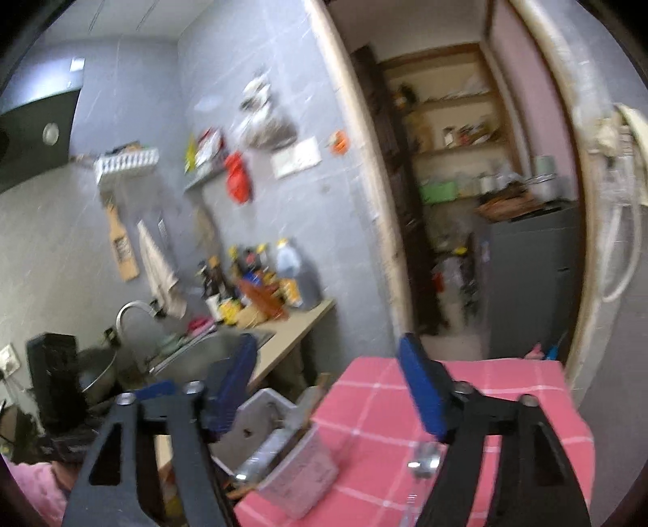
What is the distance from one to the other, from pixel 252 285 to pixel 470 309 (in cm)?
152.6

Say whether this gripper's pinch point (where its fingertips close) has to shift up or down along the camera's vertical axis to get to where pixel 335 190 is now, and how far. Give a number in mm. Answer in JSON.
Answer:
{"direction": "up", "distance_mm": 291}

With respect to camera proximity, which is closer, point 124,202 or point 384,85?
point 124,202

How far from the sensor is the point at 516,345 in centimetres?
95.5

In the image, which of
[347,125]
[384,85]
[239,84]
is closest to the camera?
[347,125]

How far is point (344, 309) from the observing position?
2.933ft

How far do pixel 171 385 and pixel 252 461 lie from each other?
0.439 feet

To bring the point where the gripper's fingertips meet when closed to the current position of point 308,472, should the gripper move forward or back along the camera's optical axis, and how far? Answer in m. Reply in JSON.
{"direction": "forward", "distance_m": 0.104}

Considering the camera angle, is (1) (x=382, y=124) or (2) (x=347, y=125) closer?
(2) (x=347, y=125)

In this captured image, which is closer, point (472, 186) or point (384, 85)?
point (384, 85)

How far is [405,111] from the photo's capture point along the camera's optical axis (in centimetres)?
153.7

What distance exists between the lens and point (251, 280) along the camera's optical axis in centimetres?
94.1

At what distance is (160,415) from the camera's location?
5.9cm

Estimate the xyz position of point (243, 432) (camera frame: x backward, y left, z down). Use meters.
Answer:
(-0.252, 0.102, 0.197)

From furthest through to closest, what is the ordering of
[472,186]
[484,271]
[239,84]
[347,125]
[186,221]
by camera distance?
[472,186] → [484,271] → [186,221] → [239,84] → [347,125]

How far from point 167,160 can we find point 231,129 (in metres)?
0.328

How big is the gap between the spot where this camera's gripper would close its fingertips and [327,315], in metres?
0.821

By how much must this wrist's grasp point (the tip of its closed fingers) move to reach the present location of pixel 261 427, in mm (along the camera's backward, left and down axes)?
(-142, 84, 164)

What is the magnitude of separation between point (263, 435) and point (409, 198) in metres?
1.409

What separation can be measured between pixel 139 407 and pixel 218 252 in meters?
1.095

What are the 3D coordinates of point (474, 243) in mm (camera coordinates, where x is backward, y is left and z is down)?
(-1262, -872, -173)

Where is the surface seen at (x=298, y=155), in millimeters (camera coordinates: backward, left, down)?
(-735, 87, -380)

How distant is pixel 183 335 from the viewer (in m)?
0.890

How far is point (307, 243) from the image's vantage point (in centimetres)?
86.0

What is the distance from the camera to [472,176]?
1585 millimetres

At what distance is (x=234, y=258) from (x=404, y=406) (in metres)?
0.861

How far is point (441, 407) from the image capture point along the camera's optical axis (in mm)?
68
